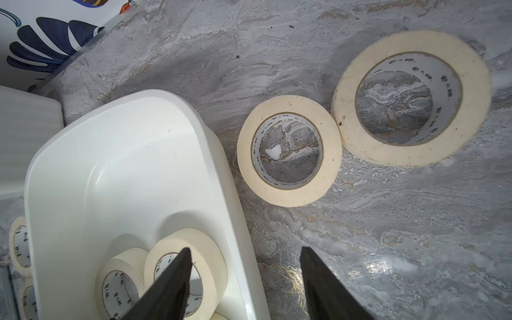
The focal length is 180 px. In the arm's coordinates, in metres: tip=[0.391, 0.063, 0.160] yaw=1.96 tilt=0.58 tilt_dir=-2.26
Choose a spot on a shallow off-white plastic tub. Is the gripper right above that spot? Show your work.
Shallow off-white plastic tub: pixel (111, 155)
Where the gripper would land: (278, 209)
Offset right in the picture ≈ -0.310 m
Offset up in the picture ≈ 0.059 m
Picture right, in the arm's axes = (cos(yaw), sin(yaw)) = (cos(1.96), sin(1.96)) = (-0.379, 0.925)
Picture up, in the arm's axes = (-sin(yaw), cos(yaw)) = (-0.925, -0.379)
Move = offset right × picture right + offset up × picture up = -0.310 × (-0.379, 0.925) + 0.059 × (-0.925, -0.379) = (0.063, -0.309) m
Goal = tip + move = (0.391, 0.063) + (0.063, -0.309) = (0.454, -0.246) m
Length of the move = √(0.063² + (-0.309)²) = 0.315 m
Lined up (within 0.02 m)? 0.315 ≥ 0.02, so no
